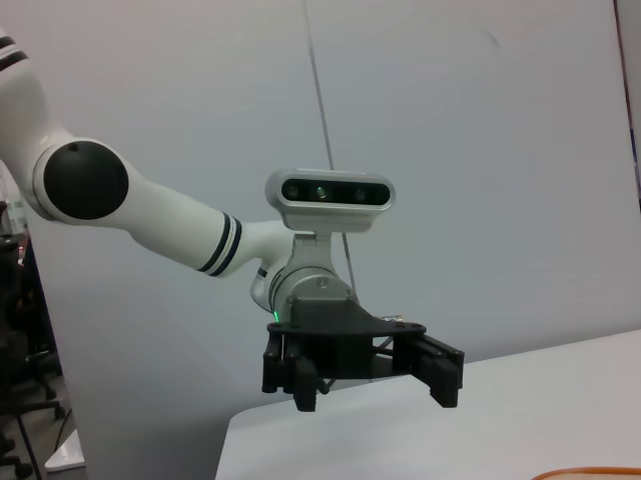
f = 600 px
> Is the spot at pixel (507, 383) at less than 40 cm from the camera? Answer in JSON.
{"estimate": false}
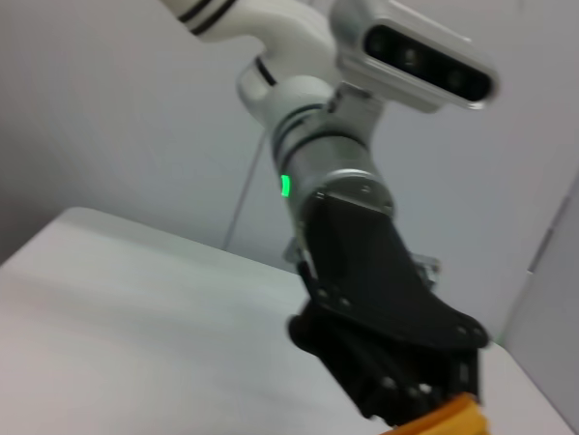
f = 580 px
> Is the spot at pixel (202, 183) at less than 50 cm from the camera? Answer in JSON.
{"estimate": false}
